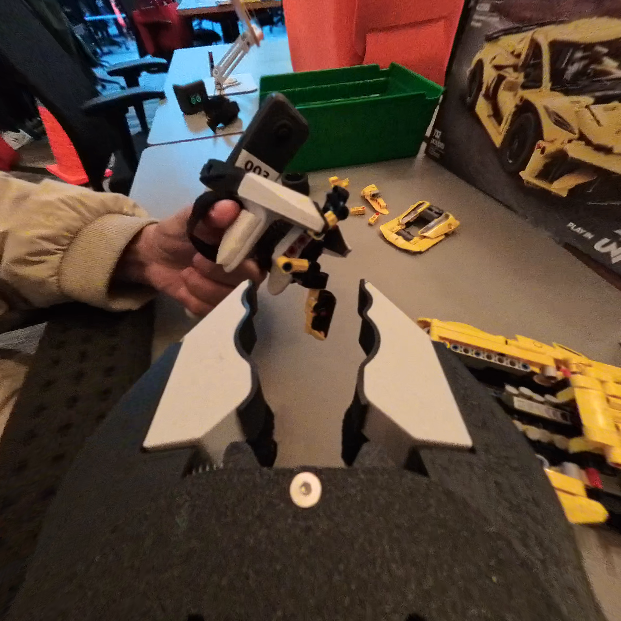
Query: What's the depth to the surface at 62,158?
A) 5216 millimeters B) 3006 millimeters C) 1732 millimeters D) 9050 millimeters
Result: C) 1732 millimeters
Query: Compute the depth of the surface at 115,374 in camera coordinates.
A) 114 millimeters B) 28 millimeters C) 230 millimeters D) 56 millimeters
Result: C) 230 millimeters
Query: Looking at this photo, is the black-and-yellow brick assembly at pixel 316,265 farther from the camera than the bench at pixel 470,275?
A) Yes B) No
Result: B) No
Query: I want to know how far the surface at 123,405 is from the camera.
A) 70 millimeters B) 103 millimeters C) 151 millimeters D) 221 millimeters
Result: A) 70 millimeters
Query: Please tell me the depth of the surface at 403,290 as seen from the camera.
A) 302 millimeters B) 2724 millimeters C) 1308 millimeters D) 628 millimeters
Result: A) 302 millimeters
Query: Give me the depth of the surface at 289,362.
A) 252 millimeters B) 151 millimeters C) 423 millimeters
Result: A) 252 millimeters
